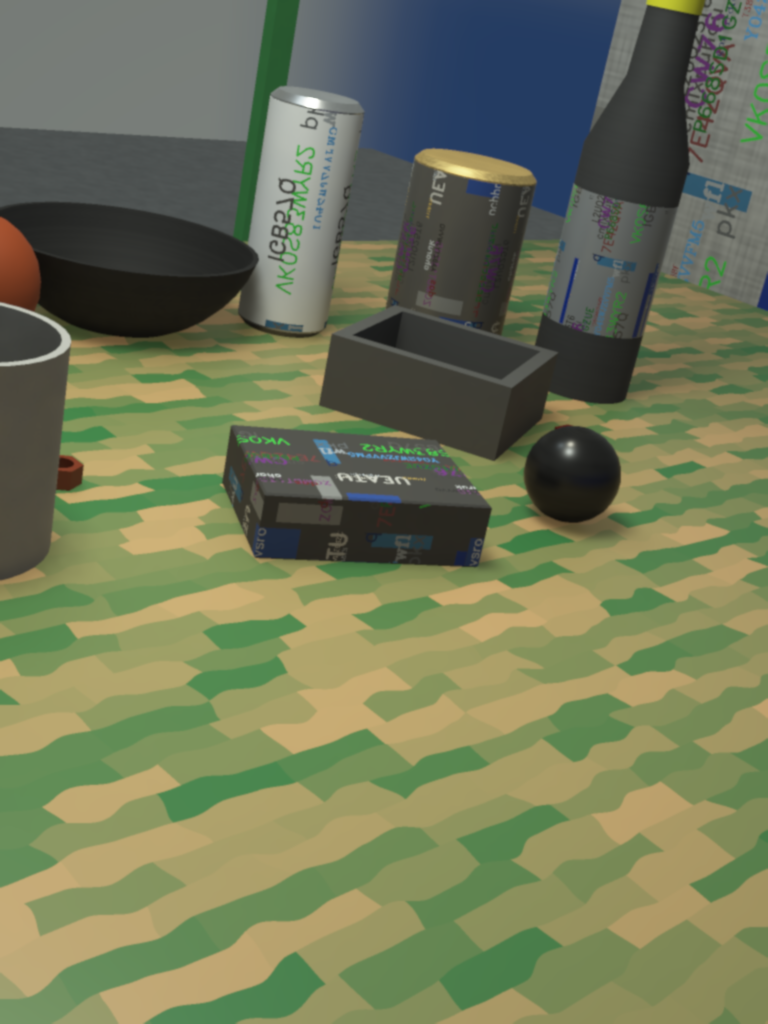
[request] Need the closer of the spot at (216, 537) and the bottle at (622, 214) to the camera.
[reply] spot at (216, 537)
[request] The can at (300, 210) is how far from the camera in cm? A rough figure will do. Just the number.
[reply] 75
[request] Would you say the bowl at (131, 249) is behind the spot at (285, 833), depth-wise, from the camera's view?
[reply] Yes.
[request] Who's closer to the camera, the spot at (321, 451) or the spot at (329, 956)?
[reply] spot at (329, 956)
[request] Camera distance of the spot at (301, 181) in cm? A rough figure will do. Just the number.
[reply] 74
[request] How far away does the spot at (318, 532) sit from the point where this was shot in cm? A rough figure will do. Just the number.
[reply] 51
